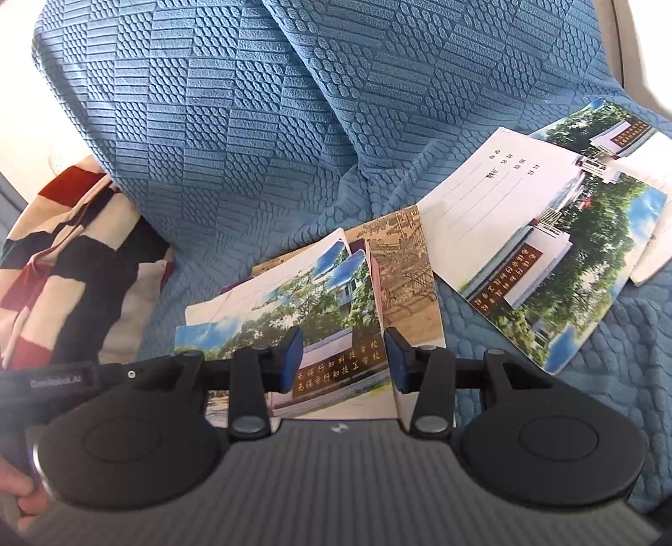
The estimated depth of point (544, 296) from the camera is 17.3 cm.
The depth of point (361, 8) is 23.1 cm.
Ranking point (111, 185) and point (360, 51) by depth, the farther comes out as point (111, 185).
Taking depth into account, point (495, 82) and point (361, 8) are 16.6 cm apart.
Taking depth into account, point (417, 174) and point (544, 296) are 19.9 cm apart.
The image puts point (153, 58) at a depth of 25.6 cm.
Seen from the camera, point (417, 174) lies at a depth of 32.2 cm.
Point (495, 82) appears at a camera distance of 27.4 cm.
